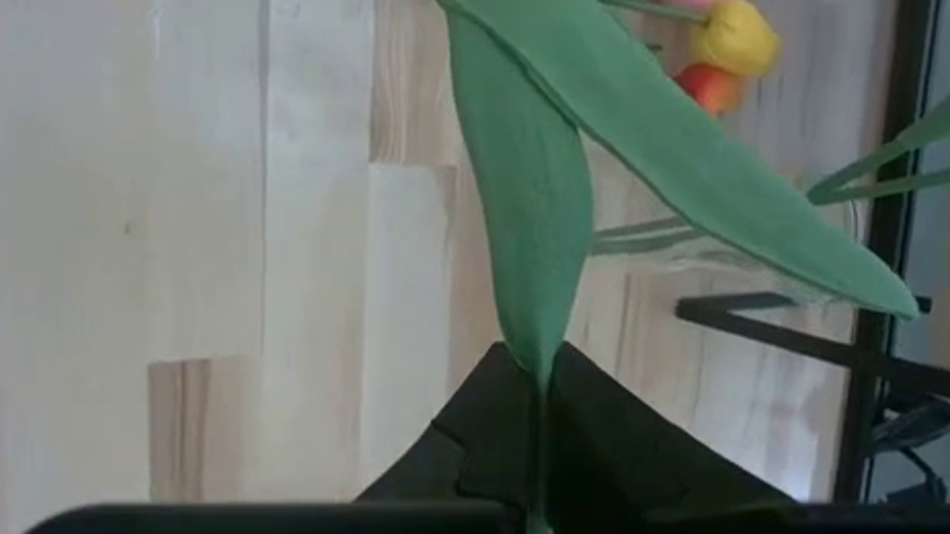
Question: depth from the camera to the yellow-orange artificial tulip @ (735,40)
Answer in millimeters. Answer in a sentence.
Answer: It's about 319 mm away.

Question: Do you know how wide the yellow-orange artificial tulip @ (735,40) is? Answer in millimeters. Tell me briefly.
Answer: Approximately 41 mm.

